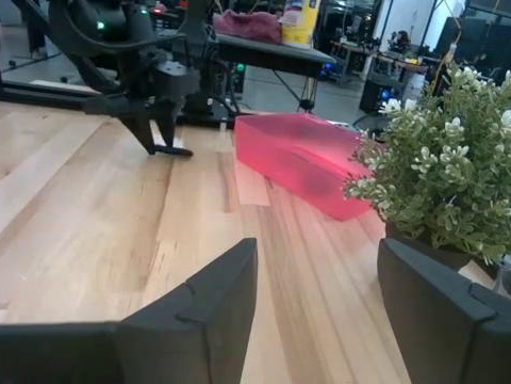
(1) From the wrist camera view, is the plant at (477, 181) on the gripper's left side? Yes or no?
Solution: No
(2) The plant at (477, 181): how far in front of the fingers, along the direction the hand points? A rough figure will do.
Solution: 13cm
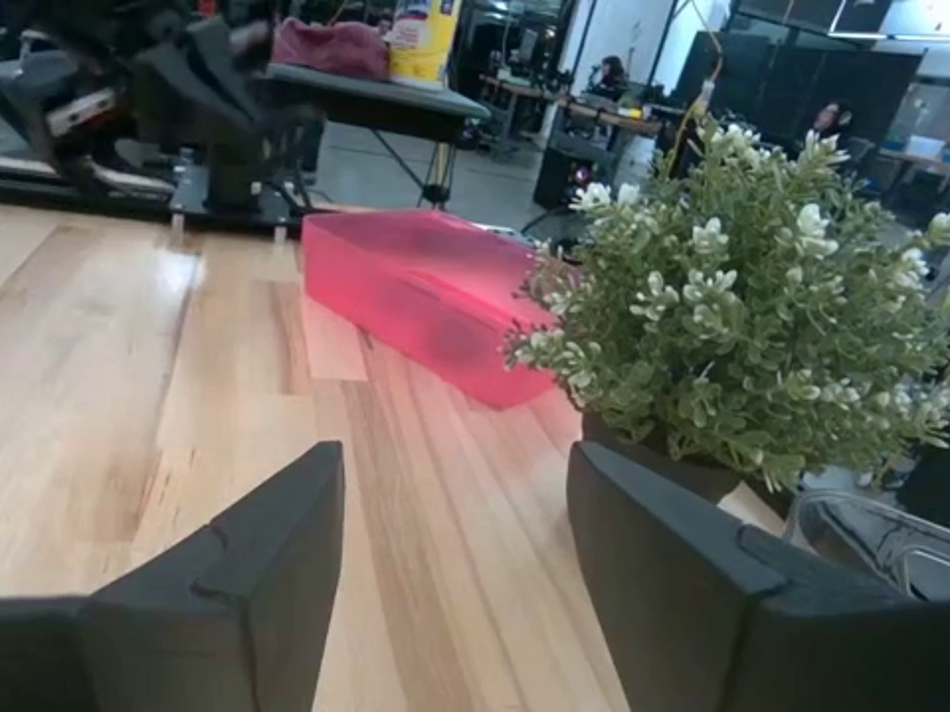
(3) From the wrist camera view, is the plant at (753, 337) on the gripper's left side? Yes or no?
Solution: No
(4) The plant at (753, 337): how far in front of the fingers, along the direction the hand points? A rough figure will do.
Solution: 13cm
